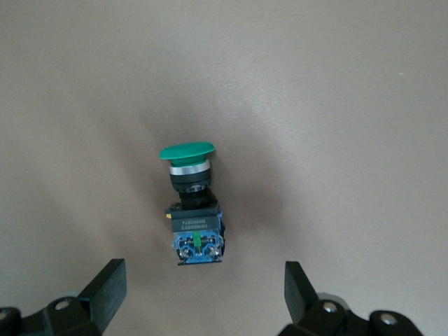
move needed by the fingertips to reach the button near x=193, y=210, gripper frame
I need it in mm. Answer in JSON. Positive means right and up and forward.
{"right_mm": -12, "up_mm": 28, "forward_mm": 27}

